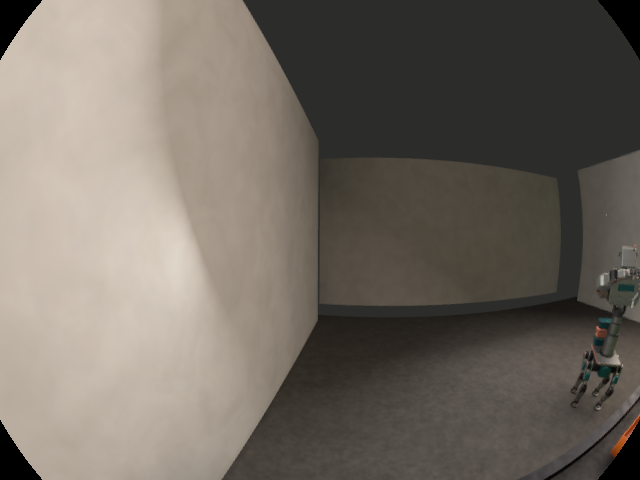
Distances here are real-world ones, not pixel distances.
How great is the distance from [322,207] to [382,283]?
86.39 inches

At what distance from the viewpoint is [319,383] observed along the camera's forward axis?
6.741ft

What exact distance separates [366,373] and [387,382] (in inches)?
11.61

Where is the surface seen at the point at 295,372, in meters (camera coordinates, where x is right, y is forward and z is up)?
(-0.287, 2.262, -1.552)

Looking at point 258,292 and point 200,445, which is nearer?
point 200,445

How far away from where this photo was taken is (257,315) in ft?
5.22

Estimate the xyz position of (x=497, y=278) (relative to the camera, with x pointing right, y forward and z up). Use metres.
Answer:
(4.428, 4.217, -0.960)

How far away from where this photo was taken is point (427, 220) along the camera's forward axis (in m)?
4.56

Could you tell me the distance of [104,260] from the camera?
1.518 feet

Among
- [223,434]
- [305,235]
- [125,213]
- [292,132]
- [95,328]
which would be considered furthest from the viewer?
[305,235]

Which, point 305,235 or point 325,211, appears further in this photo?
point 325,211

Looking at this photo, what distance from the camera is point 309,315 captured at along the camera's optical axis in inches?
131.23

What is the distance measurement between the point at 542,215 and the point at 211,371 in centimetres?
747.3

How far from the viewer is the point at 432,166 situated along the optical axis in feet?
14.76

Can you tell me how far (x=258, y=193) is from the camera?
63.54 inches

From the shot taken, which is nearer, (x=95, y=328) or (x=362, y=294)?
(x=95, y=328)

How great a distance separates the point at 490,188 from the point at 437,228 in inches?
73.43

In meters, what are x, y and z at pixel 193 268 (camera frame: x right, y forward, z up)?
(-0.600, 0.926, -0.135)

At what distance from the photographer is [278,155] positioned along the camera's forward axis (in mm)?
1980

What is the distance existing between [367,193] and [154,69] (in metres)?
4.63

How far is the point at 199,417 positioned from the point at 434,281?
4.99 metres

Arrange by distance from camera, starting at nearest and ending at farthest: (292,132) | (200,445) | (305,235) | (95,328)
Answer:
1. (95,328)
2. (200,445)
3. (292,132)
4. (305,235)

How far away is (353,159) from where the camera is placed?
4.84 m
